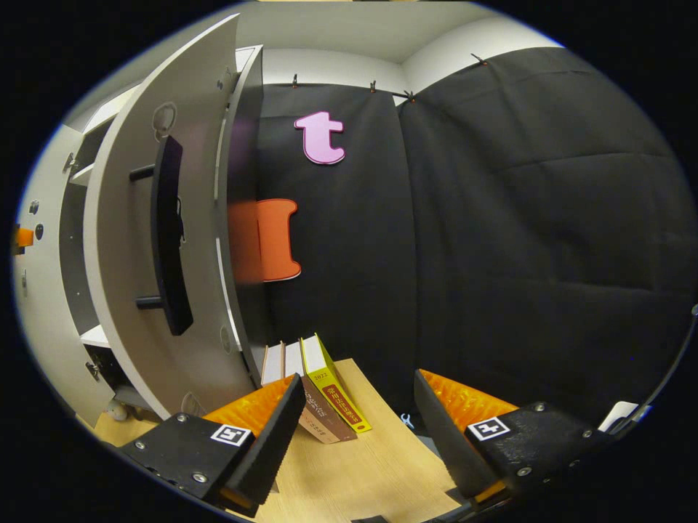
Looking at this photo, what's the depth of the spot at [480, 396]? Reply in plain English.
That's 3.5 inches.
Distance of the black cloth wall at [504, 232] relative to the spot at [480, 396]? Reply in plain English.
About 25.2 inches, straight-line.
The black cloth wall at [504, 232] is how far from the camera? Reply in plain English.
Around 22.2 inches.
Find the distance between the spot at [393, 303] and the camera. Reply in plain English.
Around 32.4 inches.
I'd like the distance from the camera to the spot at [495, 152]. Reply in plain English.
Its depth is about 21.2 inches.
